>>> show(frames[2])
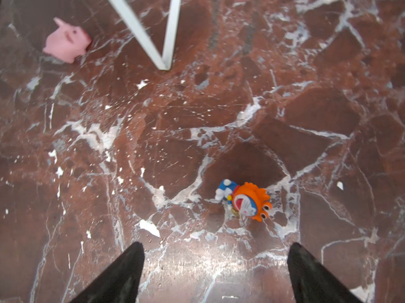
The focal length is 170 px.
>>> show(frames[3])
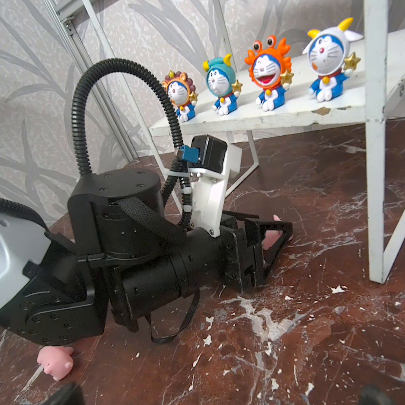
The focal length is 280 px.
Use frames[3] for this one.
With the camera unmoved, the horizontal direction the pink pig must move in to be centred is right.
